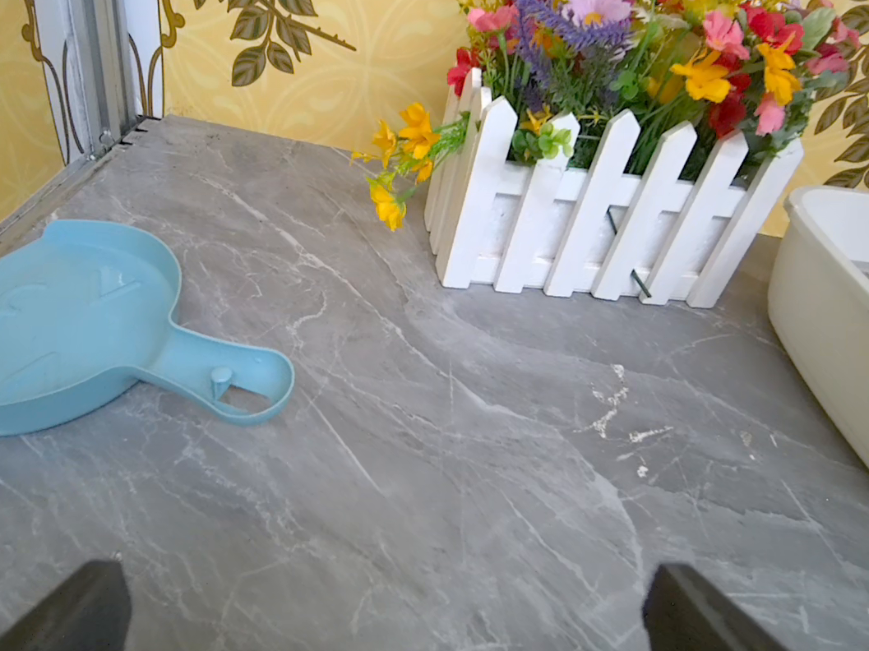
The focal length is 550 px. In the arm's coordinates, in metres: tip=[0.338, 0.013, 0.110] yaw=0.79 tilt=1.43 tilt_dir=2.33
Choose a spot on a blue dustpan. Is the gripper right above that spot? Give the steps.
Blue dustpan: pixel (11, 340)
Going straight down, the gripper lands: below the image
Gap right in the image ≈ -0.165 m
Gap up in the image ≈ 0.158 m
Image right, in the arm's axes = (cos(yaw), sin(yaw)) = (cos(0.79), sin(0.79)) = (0.704, 0.710)
Image up, in the arm's axes = (-sin(yaw), cos(yaw)) = (-0.710, 0.704)
Move = gap right × image right + gap up × image up = -0.165 × (0.704, 0.710) + 0.158 × (-0.710, 0.704) = (-0.228, -0.006) m
New position = tip + move = (0.338, 0.013) + (-0.228, -0.006) = (0.110, 0.007) m
Distance to move = √((-0.228)² + (-0.006)²) = 0.228 m
Lined up (within 0.02 m)? 0.228 ≥ 0.02, so no
